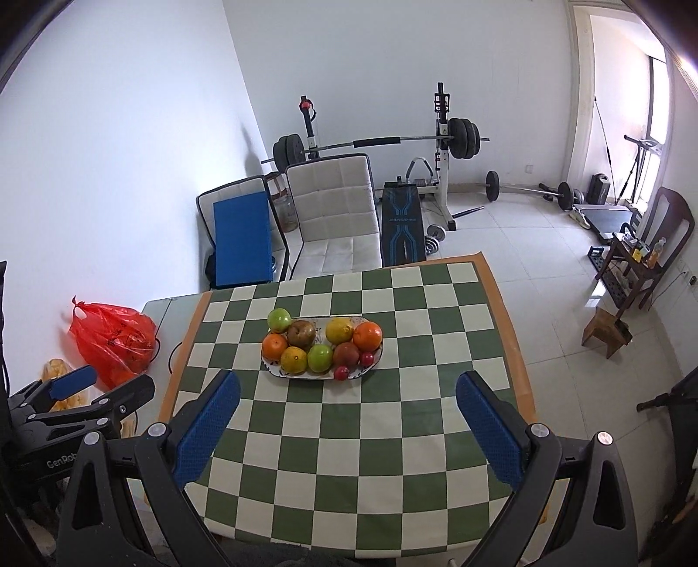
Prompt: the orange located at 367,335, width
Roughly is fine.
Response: Around 61 millimetres

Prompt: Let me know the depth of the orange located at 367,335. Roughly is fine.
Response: Around 544 millimetres

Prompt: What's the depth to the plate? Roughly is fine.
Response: Around 635 millimetres

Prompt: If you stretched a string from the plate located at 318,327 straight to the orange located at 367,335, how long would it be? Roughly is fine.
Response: Around 141 millimetres

